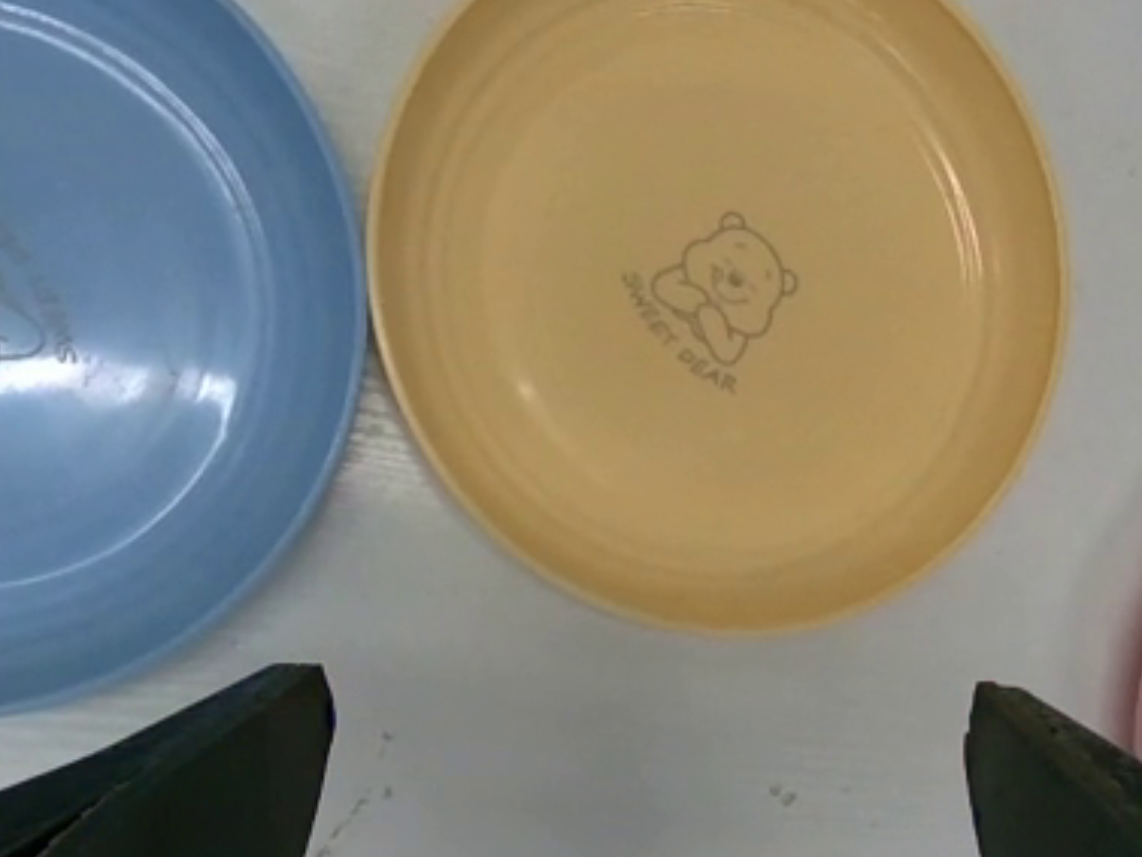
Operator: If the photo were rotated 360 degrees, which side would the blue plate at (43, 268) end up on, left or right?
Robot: left
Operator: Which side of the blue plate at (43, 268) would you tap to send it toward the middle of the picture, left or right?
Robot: left
